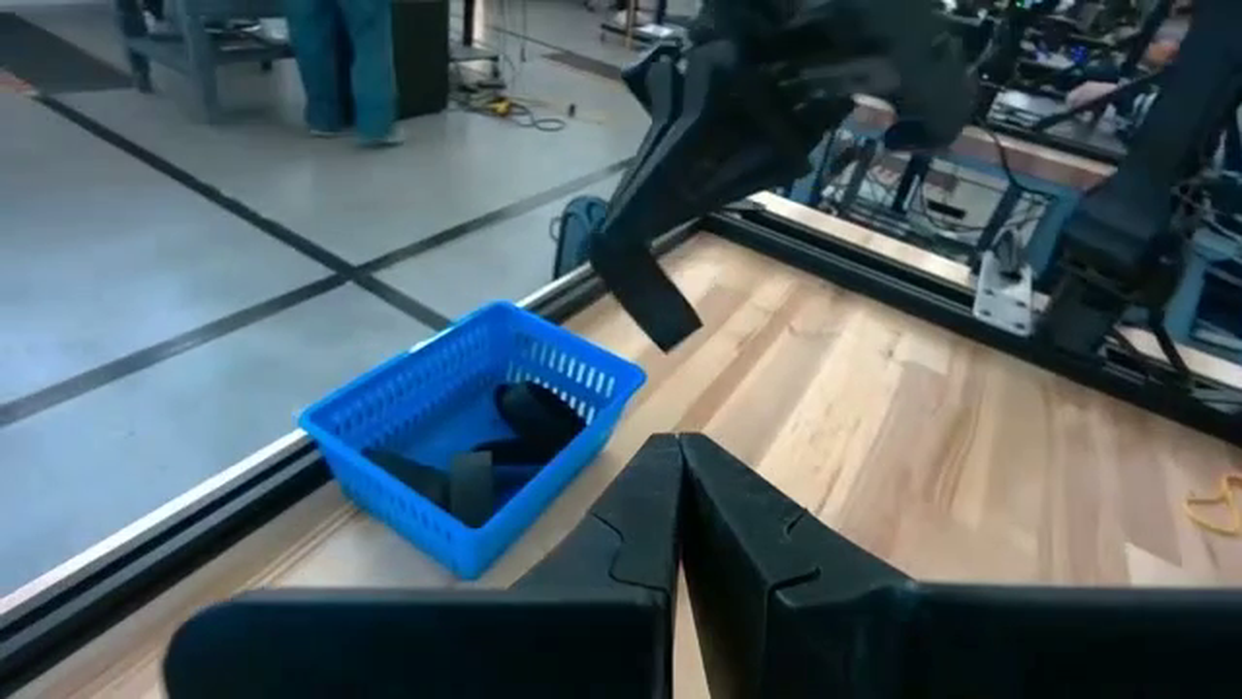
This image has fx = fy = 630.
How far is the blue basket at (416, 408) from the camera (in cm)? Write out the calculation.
True span ~ 14.9 cm
Opposite edges: (371, 514), (557, 327)
Apparent span = sqrt((557 - 371)**2 + (514 - 327)**2) = 264 px
Distance from the camera = focal length * true span / apparent span = 630 * 14.9 / 264 = 35.6 cm
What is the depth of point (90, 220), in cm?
210.9
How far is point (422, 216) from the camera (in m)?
2.54
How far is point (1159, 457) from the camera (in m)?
0.49
